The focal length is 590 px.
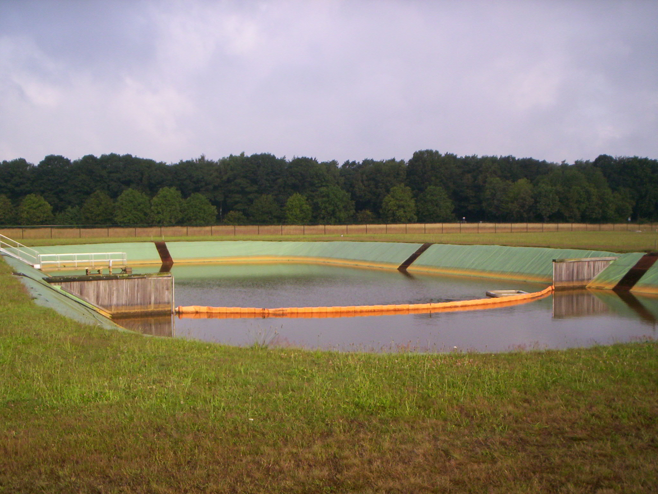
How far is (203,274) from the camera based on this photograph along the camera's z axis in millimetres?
36781

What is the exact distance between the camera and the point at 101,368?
29.1 feet

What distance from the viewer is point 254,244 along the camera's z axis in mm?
50312

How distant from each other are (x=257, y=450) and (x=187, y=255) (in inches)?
1645

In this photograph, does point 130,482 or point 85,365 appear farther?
point 85,365

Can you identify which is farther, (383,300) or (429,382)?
(383,300)

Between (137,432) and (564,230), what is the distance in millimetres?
74841

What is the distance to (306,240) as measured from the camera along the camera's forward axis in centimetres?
5300

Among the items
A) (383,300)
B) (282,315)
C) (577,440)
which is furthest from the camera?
(383,300)

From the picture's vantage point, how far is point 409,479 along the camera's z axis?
5.04m

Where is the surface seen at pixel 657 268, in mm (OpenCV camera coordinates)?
(15149, 978, 27016)

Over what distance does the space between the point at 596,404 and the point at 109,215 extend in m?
79.7

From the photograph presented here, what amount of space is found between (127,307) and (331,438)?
1605 centimetres

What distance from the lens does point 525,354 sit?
33.6 feet

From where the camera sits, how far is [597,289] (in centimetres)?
2775

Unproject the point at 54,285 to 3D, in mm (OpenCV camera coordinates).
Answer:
(-9591, 1340, 20469)

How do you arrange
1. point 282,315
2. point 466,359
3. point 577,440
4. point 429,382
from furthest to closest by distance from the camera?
point 282,315 > point 466,359 > point 429,382 > point 577,440

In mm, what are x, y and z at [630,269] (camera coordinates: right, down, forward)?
(14370, 1052, 27922)

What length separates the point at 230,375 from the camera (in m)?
8.52

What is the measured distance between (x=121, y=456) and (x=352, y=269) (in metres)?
35.2

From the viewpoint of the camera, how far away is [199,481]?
5043 mm

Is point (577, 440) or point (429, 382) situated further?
point (429, 382)

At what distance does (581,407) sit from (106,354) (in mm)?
7388
